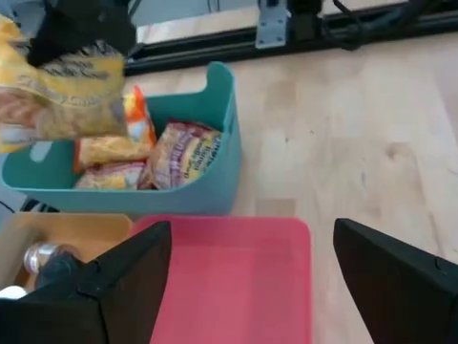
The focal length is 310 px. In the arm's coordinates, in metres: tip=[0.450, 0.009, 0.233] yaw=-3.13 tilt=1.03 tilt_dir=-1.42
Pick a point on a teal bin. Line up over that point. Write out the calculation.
Teal bin: at (199, 182)
Going straight down, the gripper lands: below the image
Gap right in the image ≈ -0.059 m
Gap up in the image ≈ 0.117 m
Image right, in the arm's axes = (cos(yaw), sin(yaw)) = (cos(-3.13), sin(-3.13)) = (-1.000, -0.012)
Image up, in the arm's axes = (-sin(yaw), cos(yaw)) = (0.012, -1.000)
Move = gap right × image right + gap up × image up = -0.059 × (-1.000, -0.012) + 0.117 × (0.012, -1.000) = (0.060, -0.116) m
Goal = tip + move = (0.450, 0.009) + (0.060, -0.116) = (0.510, -0.107) m
Distance to move = √(0.060² + (-0.116)²) = 0.131 m
Lined up before moving (within 0.02 m)? 0.131 ≥ 0.02, so no
